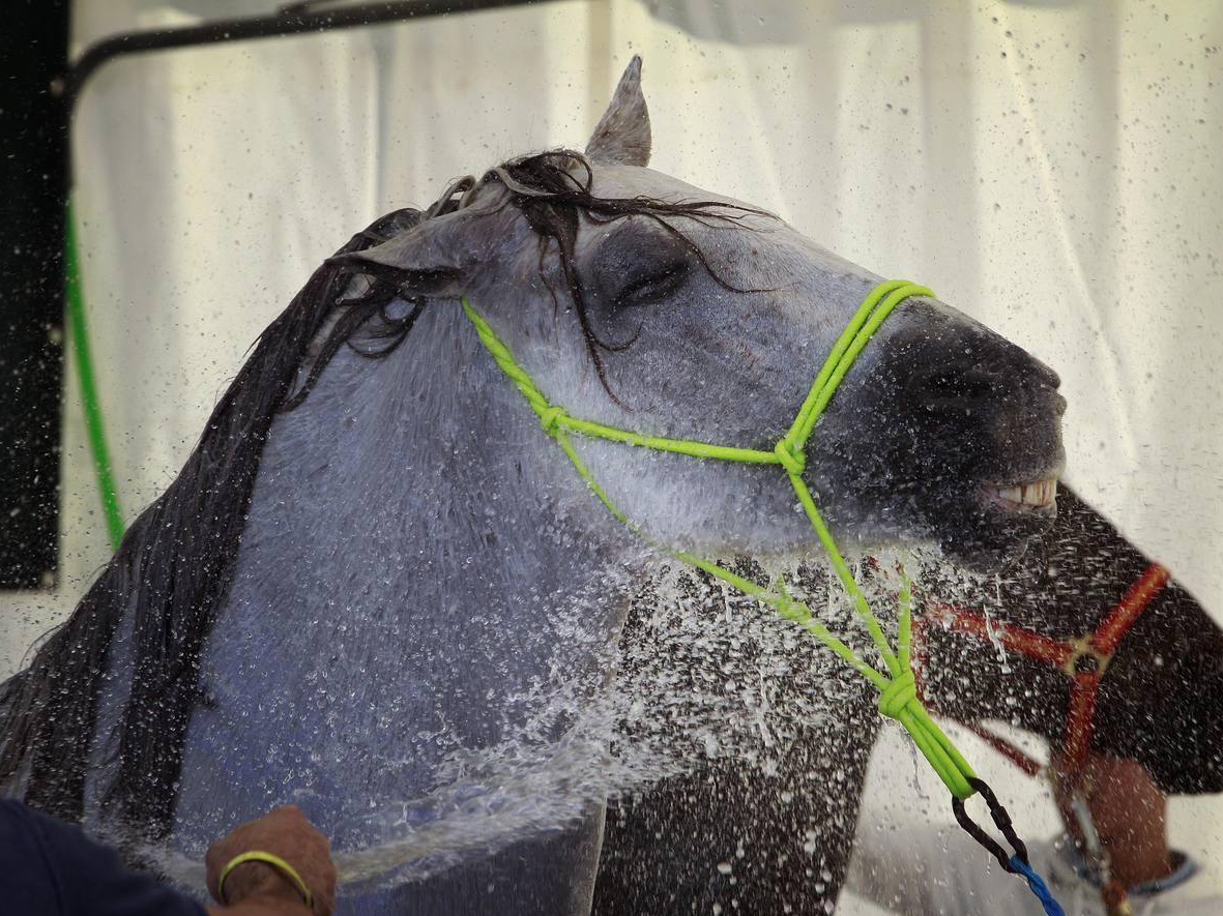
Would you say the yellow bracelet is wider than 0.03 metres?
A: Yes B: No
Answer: A
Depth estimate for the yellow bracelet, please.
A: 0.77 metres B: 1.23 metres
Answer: B
